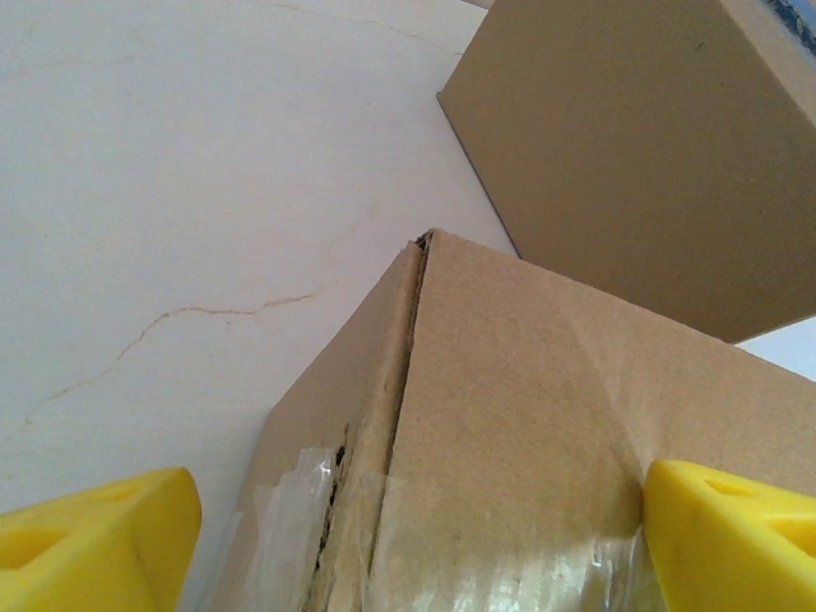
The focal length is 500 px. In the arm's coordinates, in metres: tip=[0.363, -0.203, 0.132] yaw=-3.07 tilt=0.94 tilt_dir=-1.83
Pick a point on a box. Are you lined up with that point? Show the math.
Box: pixel (650, 140)
Where the gripper would land, going straight down: (417, 491)
Offset right in the picture ~ 0.137 m
Offset up in the picture ~ 0.160 m
Picture right, in the arm's axes = (cos(yaw), sin(yaw)) = (cos(-3.07), sin(-3.07)) = (-0.997, -0.072)
Picture up, in the arm's axes = (-sin(yaw), cos(yaw)) = (0.072, -0.997)
Move = offset right * picture right + offset up * picture up = 0.137 * (-0.997, -0.072) + 0.160 * (0.072, -0.997) = (-0.125, -0.169) m
Goal = tip + move = (0.363, -0.203) + (-0.125, -0.169) = (0.238, -0.372) m
Length of the move = sqrt((-0.125)**2 + (-0.169)**2) = 0.210 m
Lined up (within 0.02 m)? 0.210 >= 0.02, so no
